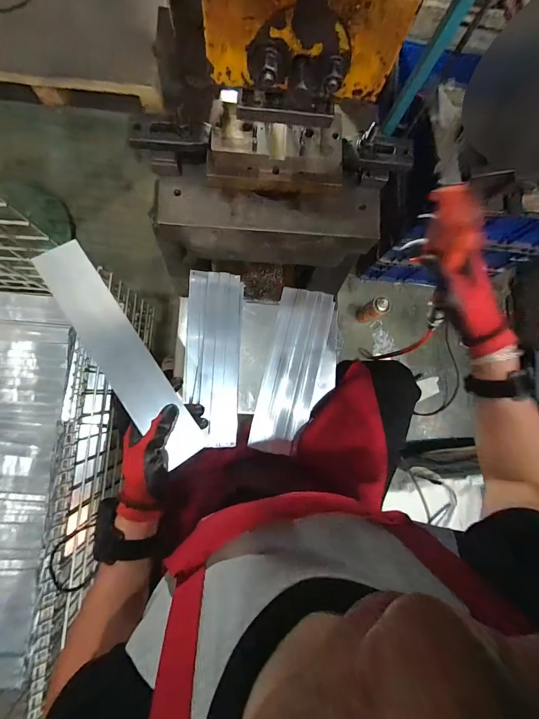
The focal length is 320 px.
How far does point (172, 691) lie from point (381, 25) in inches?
19.59

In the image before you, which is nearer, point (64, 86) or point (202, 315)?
point (202, 315)

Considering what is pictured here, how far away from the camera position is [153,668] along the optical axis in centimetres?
20.2

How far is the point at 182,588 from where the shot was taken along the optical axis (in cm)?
24.8

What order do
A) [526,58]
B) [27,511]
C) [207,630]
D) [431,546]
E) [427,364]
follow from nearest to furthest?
1. [207,630]
2. [431,546]
3. [526,58]
4. [27,511]
5. [427,364]

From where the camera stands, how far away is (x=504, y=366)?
37.2 cm

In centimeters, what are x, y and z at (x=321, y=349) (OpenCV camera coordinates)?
(10.4, -2.0, 64.1)

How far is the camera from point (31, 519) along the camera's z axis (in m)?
1.057

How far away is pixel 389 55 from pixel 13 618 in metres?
1.592

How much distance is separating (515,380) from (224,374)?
44.2 centimetres

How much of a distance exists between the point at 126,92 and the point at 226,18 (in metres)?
1.138

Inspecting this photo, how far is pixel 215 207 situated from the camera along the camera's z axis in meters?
0.504

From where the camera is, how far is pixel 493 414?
39.1cm

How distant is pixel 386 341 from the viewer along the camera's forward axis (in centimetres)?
127.4

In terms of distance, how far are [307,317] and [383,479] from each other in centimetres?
33.0

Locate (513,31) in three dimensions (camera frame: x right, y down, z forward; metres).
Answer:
(0.604, -0.810, 0.785)

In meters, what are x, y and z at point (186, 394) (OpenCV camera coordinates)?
(-0.157, 0.066, 0.604)

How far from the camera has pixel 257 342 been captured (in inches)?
25.37

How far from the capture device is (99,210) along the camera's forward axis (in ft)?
3.888

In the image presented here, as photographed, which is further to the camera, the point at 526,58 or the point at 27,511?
the point at 27,511

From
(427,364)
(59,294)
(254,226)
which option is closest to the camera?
(59,294)

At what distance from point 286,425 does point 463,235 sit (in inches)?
16.67
